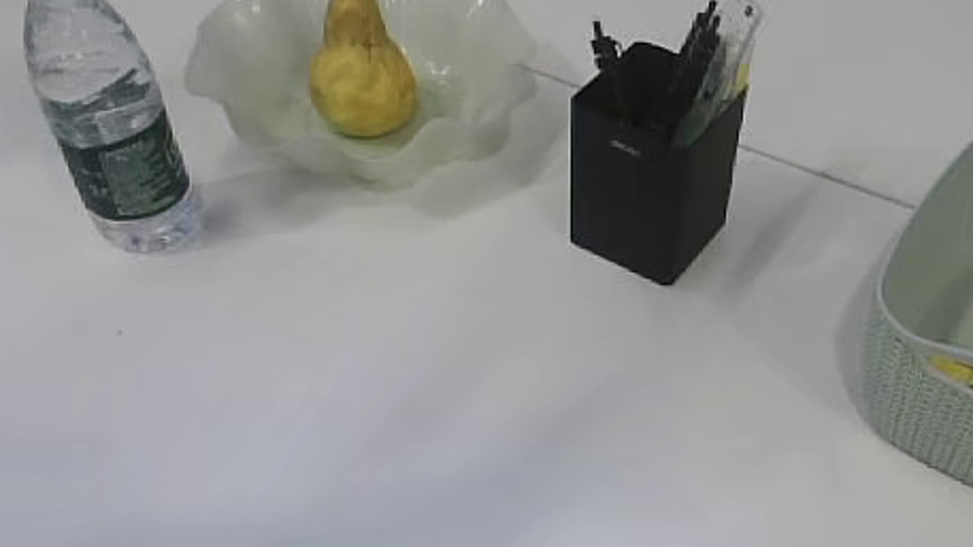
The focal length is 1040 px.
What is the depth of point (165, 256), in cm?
62.8
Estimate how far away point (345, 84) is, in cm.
66.1
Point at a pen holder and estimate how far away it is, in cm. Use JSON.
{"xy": [648, 196], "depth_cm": 58.4}
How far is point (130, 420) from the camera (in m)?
0.550
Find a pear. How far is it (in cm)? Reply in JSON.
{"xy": [365, 88], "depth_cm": 66.4}
